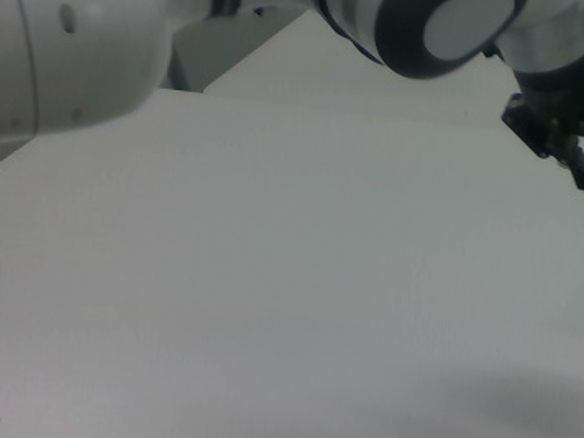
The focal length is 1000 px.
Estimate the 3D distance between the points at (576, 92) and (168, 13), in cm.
32.8
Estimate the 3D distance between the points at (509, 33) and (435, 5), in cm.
10.5
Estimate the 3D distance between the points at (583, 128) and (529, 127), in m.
0.06
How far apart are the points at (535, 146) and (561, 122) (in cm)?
5.4
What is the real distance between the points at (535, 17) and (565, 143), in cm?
16.8
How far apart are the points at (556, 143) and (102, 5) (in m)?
0.43
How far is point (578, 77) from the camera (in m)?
0.76
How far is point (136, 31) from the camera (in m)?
0.54
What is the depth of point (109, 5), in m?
0.53
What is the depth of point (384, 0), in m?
0.64
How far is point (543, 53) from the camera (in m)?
0.73
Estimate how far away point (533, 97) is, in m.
0.78
